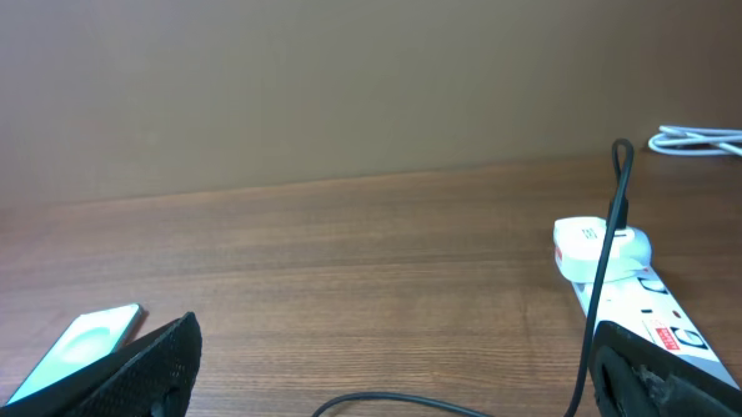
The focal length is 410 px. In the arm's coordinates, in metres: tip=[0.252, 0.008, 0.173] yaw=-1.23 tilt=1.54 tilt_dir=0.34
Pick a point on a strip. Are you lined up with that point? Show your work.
Strip: at (643, 297)
Going straight down, the gripper lands: below the image
Error right in the image ≈ 0.169 m
Error up in the image ≈ 0.169 m
Image right, in the arm's axes = (cos(yaw), sin(yaw)) = (cos(-1.23), sin(-1.23)) = (0.334, -0.942)
Image up, in the arm's axes = (-sin(yaw), cos(yaw)) = (0.942, 0.334)
Move = error right × image right + error up × image up = 0.169 × (0.334, -0.942) + 0.169 × (0.942, 0.334) = (0.216, -0.103) m
Target = tip + move = (0.252, 0.008) + (0.216, -0.103) = (0.468, -0.095) m
Length of the move = √(0.216² + (-0.103)²) = 0.239 m
Lined up (within 0.02 m)? 0.239 ≥ 0.02, so no
